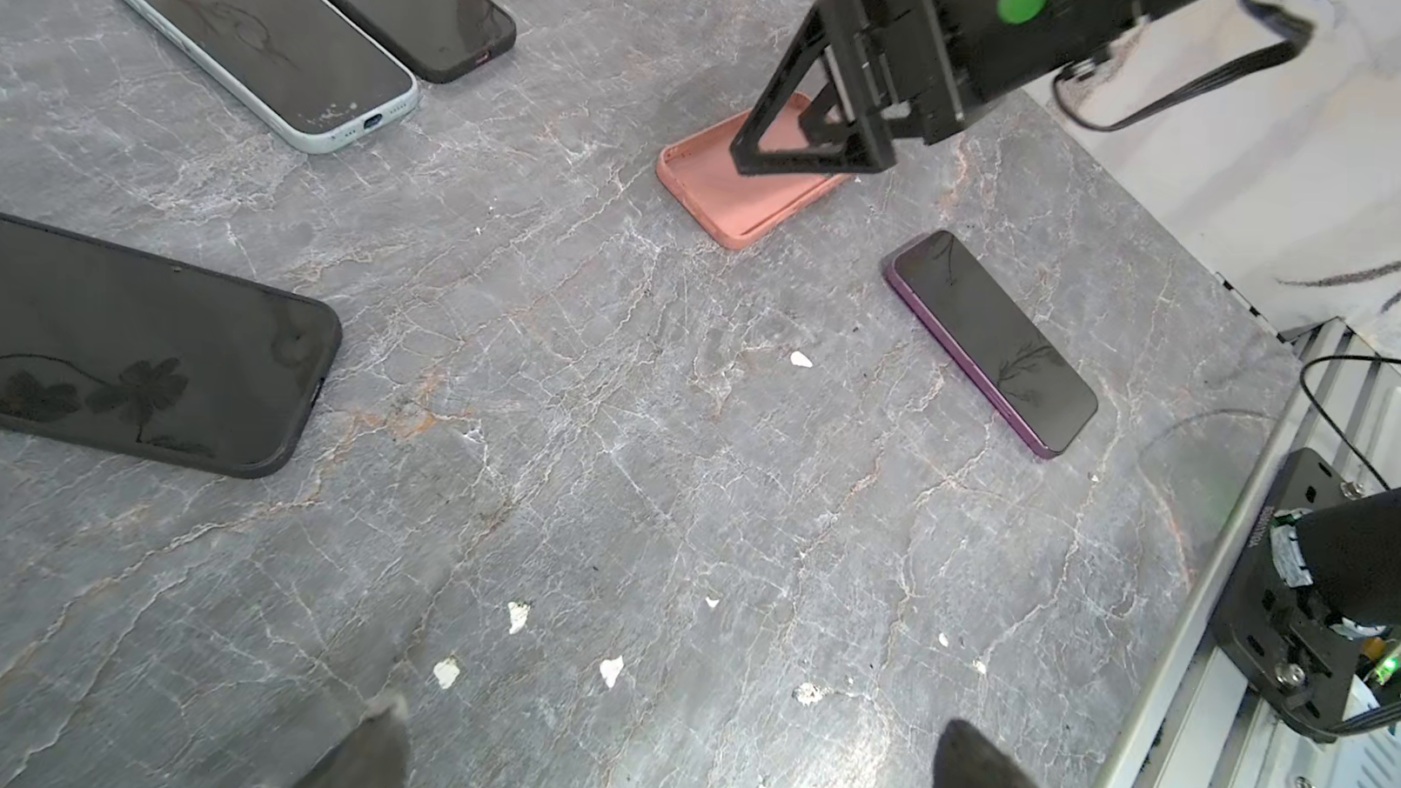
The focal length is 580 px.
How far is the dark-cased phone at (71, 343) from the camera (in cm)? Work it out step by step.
Real size ≈ 7.9 cm
Edges: (52, 436), (94, 238)
Apparent size = sqrt((94 - 52)^2 + (436 - 238)^2) = 202 px
Depth = focal length * real size / apparent size = 580 * 7.9 / 202 = 22.7 cm
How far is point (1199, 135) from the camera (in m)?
0.54
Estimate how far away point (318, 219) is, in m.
0.27
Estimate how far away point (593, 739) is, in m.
0.21
